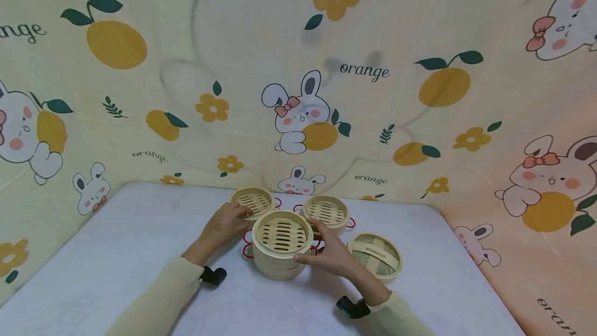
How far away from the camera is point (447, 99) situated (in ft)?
1.52

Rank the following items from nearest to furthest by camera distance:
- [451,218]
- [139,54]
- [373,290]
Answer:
[373,290]
[139,54]
[451,218]

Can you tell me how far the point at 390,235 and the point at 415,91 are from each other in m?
0.41

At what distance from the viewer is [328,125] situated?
51.6 cm

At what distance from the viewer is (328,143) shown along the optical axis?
1.837 feet

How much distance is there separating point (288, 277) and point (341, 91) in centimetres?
45.1

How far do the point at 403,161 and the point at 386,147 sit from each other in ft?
0.25

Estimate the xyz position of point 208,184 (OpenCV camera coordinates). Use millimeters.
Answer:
(-268, 57, 701)

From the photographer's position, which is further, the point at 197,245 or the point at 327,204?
the point at 327,204

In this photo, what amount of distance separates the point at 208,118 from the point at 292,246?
1.176 ft

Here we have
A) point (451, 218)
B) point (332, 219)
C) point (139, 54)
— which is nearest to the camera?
point (139, 54)

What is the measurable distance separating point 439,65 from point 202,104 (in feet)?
1.54

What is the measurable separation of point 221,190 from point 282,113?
1.209ft

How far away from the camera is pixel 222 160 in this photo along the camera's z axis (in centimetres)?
60.8

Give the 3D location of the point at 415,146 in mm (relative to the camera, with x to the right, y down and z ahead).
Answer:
(308, -59, 561)

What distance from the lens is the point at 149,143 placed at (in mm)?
574

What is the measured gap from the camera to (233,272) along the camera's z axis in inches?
19.37

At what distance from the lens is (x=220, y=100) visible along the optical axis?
18.22 inches

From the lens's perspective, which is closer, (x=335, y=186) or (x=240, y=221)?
(x=240, y=221)

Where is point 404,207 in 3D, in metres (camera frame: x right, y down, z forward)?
(0.361, 0.141, 0.723)

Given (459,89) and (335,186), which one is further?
(335,186)

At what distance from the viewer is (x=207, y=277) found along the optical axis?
1.484 feet

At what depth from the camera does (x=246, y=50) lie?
15.45 inches
